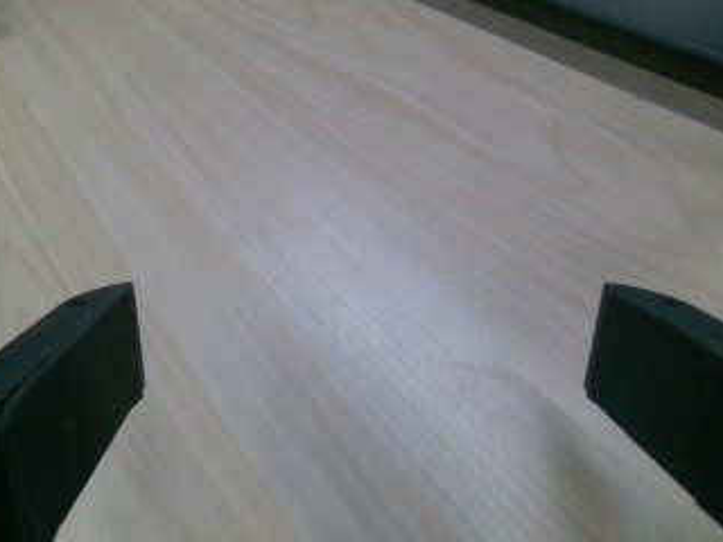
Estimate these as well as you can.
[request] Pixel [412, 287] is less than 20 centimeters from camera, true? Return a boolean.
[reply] True
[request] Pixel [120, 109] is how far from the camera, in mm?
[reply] Approx. 215 millimeters
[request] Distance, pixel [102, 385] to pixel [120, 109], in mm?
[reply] Approx. 181 millimeters
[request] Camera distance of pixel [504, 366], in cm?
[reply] Approx. 12.9 centimeters
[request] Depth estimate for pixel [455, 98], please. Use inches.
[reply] Approx. 7.4 inches
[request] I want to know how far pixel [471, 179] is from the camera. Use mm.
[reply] Approx. 165 millimeters
